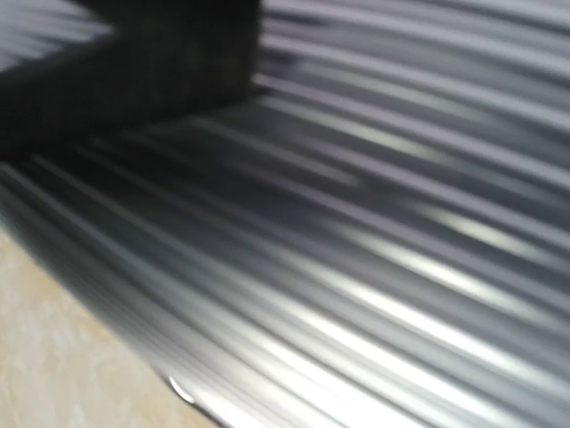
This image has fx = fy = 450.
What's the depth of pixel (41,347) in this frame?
16.7 centimeters.

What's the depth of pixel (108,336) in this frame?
14.8 centimeters.

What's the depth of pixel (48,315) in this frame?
16.6 centimeters.

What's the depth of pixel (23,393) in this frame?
17.3 centimeters.

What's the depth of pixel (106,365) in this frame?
14.7 centimeters.

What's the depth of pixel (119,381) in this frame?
14.4 centimeters.

